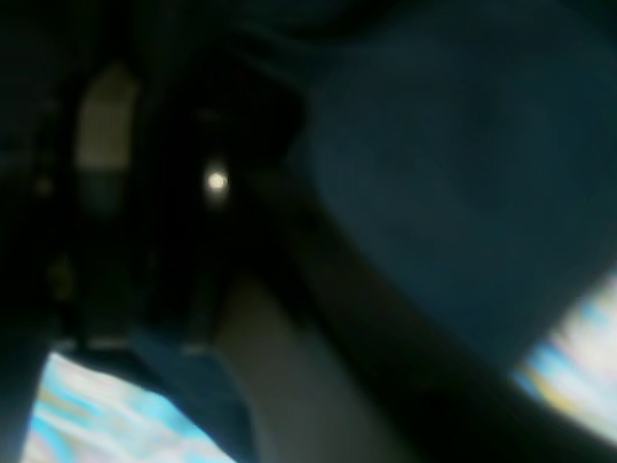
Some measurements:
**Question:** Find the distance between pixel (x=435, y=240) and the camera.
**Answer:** 22.9 cm

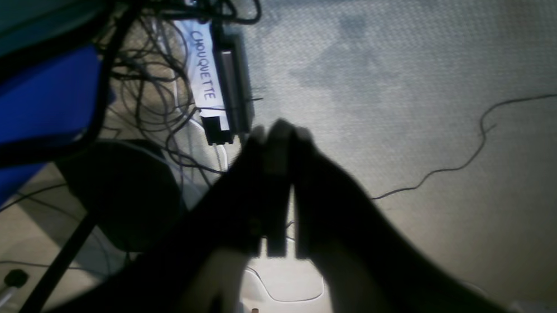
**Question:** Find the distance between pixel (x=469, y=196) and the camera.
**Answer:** 82.1 cm

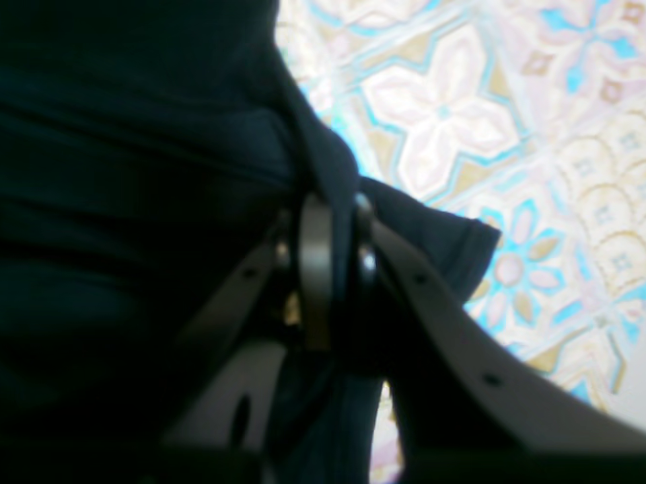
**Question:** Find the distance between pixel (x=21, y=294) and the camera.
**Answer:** 14.7 cm

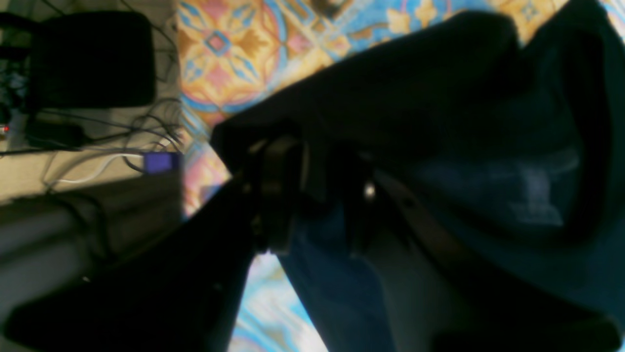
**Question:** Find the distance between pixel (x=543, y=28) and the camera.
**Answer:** 15.8 cm

